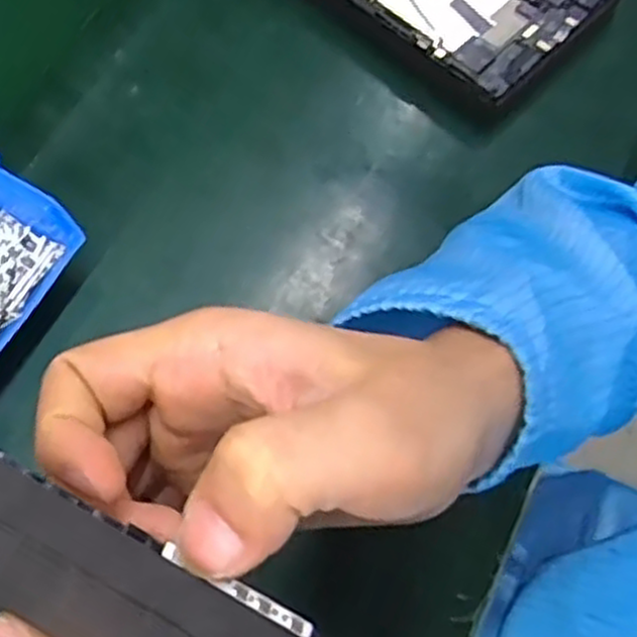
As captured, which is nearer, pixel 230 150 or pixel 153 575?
pixel 153 575

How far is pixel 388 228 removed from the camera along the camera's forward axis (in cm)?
48.6

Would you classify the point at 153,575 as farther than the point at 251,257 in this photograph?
No

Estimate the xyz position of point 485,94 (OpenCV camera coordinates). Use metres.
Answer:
(0.109, -0.153, 0.522)

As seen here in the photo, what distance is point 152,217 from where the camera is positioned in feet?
1.524

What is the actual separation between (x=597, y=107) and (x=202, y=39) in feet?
0.908

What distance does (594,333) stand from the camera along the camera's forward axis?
11.59 inches

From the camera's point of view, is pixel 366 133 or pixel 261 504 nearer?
pixel 261 504

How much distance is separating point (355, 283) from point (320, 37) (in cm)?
18.7

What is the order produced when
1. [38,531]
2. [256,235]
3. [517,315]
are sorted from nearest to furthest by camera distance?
[38,531]
[517,315]
[256,235]

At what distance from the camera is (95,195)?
460mm

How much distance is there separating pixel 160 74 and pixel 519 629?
0.400 m

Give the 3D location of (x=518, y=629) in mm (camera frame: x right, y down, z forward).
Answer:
(102, 162, 447)

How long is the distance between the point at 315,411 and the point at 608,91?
453 millimetres

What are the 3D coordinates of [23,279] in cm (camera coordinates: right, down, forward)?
(-16.9, -2.3, 41.5)

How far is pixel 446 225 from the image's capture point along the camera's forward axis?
49.5 cm

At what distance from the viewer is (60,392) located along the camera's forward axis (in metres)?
0.197

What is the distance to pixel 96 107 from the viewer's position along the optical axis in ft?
1.600

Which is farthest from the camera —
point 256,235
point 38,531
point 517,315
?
point 256,235

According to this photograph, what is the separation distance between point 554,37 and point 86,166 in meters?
0.316

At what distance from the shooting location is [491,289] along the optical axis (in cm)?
27.1

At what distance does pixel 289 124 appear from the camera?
1.634 feet

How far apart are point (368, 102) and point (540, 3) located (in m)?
0.130
